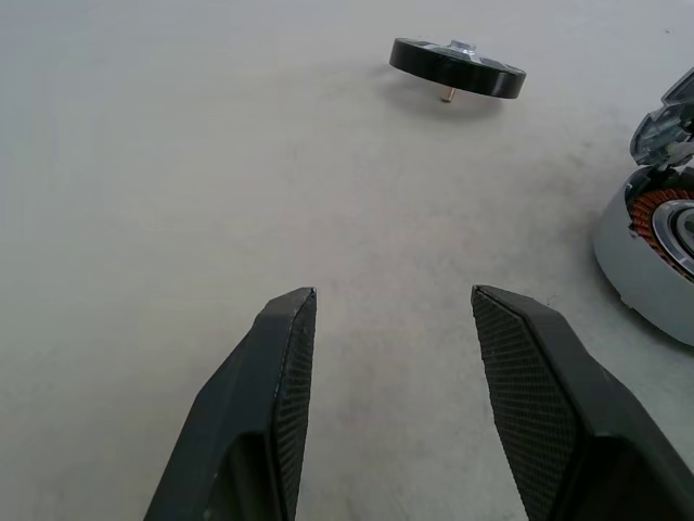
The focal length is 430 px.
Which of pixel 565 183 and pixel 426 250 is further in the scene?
pixel 565 183

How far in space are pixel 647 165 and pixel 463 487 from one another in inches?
6.02

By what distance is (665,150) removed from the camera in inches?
6.61

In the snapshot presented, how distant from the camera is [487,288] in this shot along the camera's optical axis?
0.335 feet

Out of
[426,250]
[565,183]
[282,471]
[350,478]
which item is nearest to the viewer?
[282,471]

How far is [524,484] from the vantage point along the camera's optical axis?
0.075 metres

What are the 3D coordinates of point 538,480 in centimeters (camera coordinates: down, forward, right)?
(3.6, 6.9, 3.3)

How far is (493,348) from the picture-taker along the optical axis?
0.093m

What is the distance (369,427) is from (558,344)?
0.236 feet

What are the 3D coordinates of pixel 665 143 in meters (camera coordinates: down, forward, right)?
(-0.046, 0.166, 0.129)

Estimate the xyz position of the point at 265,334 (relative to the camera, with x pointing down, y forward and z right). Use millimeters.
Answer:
(13, 73, -13)

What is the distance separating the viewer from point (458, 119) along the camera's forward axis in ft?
0.840

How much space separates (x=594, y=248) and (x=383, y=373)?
0.116 m

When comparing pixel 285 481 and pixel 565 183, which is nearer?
pixel 285 481

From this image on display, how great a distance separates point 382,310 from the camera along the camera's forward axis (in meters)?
0.155

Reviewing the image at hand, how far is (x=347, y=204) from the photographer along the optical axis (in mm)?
193

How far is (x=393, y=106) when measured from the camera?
258 millimetres

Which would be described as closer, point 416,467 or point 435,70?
point 416,467

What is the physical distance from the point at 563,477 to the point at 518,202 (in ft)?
0.546

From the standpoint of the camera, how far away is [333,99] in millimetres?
256

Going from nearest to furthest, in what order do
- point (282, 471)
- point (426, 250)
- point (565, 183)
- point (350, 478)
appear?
1. point (282, 471)
2. point (350, 478)
3. point (426, 250)
4. point (565, 183)

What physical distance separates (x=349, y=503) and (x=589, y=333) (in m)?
0.110

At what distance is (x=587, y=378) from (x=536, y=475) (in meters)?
0.020
